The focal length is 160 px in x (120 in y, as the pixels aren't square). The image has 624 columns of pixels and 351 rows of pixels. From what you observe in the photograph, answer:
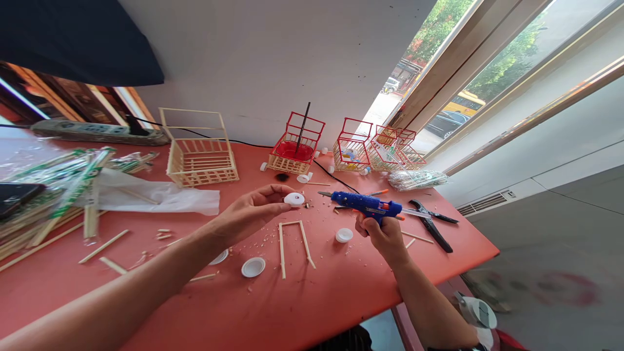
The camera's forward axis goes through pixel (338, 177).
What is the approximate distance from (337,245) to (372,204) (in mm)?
175

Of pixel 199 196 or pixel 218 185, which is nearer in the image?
pixel 199 196

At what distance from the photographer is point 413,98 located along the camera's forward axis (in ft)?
1.66

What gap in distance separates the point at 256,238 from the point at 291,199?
0.13 metres

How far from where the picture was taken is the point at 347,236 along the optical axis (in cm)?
32.7

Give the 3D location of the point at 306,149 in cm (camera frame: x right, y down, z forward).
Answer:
(-9.4, -10.9, 45.2)

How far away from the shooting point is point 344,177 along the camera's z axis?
0.50 meters

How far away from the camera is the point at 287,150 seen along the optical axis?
1.442 feet

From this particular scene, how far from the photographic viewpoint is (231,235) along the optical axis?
8.41 inches

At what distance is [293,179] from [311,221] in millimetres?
158

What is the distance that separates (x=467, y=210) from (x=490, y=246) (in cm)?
17.6

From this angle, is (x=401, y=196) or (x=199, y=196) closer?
(x=199, y=196)

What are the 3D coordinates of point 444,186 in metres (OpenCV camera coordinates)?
(0.439, 0.053, 0.652)

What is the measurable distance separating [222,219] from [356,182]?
36.5 cm

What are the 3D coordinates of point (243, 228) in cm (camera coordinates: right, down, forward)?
(-13.4, 9.5, 21.7)

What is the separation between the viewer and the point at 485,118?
871 mm

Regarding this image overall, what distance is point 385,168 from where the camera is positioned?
55.2 centimetres

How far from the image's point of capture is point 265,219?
0.837 feet

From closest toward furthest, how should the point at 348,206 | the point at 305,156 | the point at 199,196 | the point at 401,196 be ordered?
the point at 348,206
the point at 199,196
the point at 305,156
the point at 401,196

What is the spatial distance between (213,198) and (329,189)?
9.98 inches

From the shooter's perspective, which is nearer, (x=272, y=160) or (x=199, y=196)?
(x=199, y=196)

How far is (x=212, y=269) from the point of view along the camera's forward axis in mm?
235

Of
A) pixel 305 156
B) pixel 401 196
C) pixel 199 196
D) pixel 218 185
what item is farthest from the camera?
pixel 401 196
